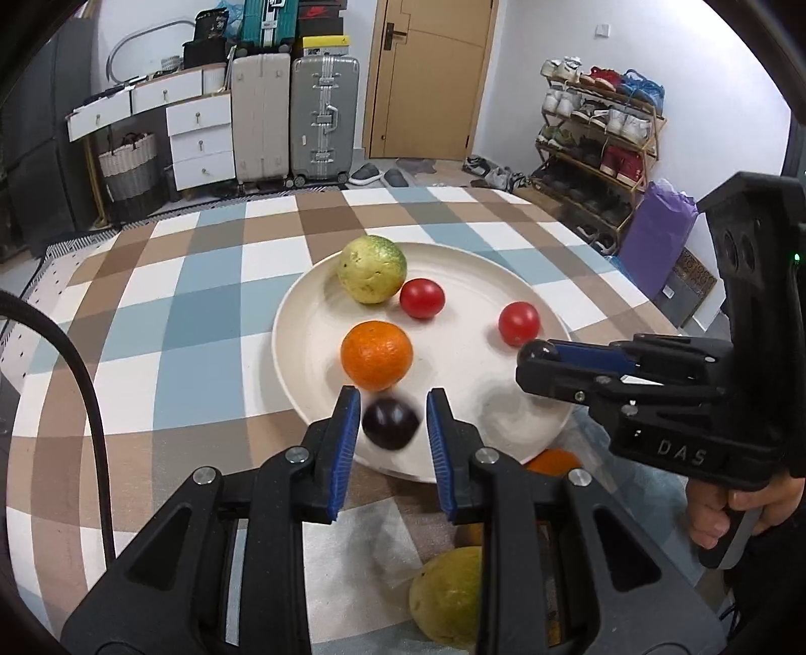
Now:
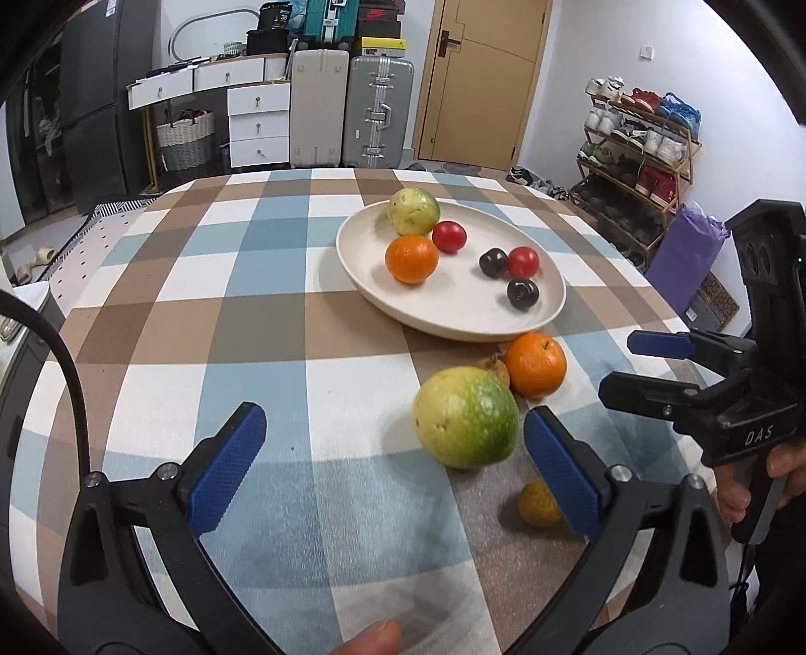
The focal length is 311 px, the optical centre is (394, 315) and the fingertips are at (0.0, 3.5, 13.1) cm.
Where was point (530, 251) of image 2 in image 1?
[528, 308]
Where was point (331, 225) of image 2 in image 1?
[268, 291]
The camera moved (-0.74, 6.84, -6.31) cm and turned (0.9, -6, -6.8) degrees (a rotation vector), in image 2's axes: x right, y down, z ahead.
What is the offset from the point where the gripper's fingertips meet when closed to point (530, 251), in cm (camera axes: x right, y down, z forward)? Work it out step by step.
Same point in image 1: (528, 308)
Lens distortion: too large to triangulate
Estimated depth ≈ 25.6 cm
Right of the camera ≈ 12.2 cm
Down from the camera ≈ -5.7 cm
From the fingertips = (right, down, depth) - fingertips = (12.2, -5.7, 25.6) - (0.0, 3.5, 13.1) = (12.2, -9.2, 12.5) cm
Would closing now pinch that exact spot? no
